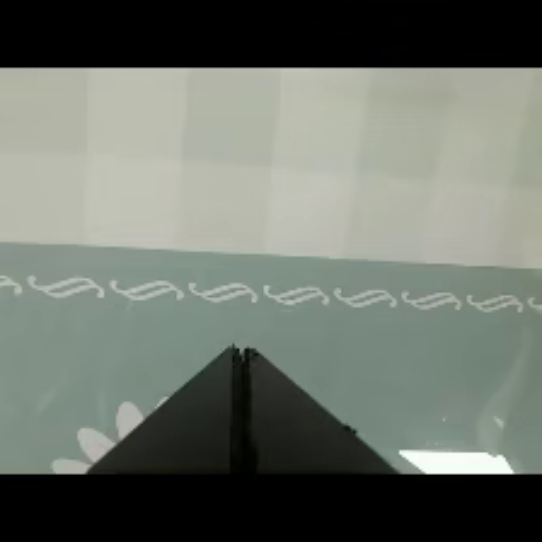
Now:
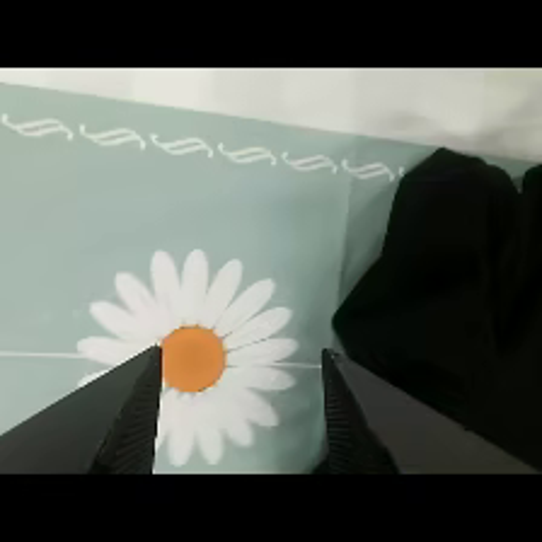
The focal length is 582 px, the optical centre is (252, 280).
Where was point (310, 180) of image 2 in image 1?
[294, 313]
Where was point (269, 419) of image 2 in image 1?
out of view
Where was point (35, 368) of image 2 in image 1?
out of view
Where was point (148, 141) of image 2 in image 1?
[105, 289]
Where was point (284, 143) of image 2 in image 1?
[262, 277]
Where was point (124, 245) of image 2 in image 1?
[85, 398]
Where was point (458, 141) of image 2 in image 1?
[470, 256]
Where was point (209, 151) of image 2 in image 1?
[175, 293]
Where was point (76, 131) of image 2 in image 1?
[22, 286]
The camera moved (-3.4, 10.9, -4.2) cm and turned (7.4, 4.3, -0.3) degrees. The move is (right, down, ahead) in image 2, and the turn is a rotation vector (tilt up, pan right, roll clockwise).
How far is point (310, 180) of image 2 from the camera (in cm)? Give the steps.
Match in image 1: (294, 313)
Lens distortion: small
Without the rotation = (294, 313) rotated by (-7.4, -4.3, 0.3) degrees = (250, 389)
Parallax in y = 389 - 180 = 209 px
Pixels from centre = 389 - 280 = 109 px
Depth = (focal length * move down - pixels from centre * move ahead) / parallax = (582 * 10.9 - 109 * (-4.2)) / 209 = (6343.8 - (-457.8)) / 209 = 6801.6 / 209 = 32.5 cm
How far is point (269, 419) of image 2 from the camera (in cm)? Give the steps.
Match in image 1: out of view, so can't triangulate
Estimated depth ~ 33.7 cm
